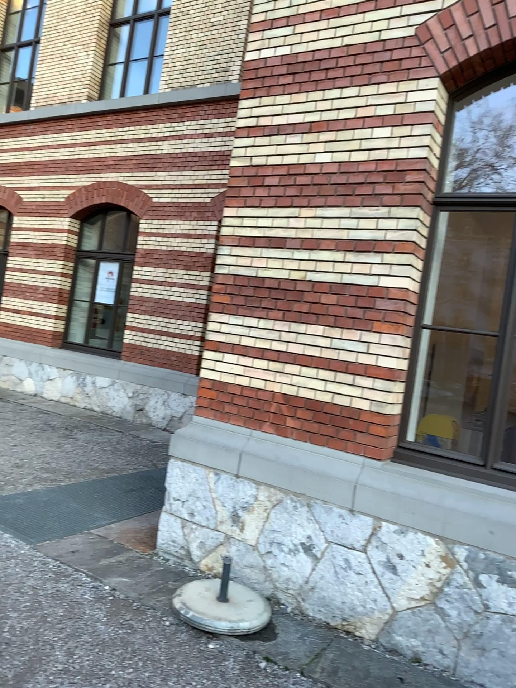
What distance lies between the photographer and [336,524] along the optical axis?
344cm

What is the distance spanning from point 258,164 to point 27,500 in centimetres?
331

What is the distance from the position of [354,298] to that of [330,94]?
1.40m

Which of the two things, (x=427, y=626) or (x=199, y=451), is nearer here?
(x=427, y=626)

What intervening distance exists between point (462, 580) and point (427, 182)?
2306mm

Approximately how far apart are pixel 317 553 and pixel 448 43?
126 inches

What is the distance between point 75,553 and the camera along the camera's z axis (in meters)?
3.89

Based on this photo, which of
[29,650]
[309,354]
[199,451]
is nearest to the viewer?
[29,650]

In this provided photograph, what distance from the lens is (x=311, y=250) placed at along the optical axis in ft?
12.4

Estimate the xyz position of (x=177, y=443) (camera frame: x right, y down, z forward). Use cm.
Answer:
(-57, 77, 411)

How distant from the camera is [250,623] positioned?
3.15 m

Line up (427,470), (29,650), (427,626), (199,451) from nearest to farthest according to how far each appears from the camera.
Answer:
(29,650) → (427,626) → (427,470) → (199,451)

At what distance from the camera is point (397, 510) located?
3.27m

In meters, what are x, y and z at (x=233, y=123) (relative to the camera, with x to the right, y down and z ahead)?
(-0.17, -1.58, 4.24)

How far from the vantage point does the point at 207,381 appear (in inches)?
163

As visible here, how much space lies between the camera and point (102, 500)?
499 centimetres

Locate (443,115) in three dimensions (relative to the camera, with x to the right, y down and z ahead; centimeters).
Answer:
(118, -140, 360)

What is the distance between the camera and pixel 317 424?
3.68 metres

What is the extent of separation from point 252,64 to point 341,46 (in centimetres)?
71

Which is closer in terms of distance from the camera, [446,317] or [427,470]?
[427,470]

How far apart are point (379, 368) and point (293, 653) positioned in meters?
1.66

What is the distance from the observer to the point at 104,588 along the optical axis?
3.46 m

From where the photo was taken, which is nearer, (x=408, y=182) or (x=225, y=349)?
(x=408, y=182)
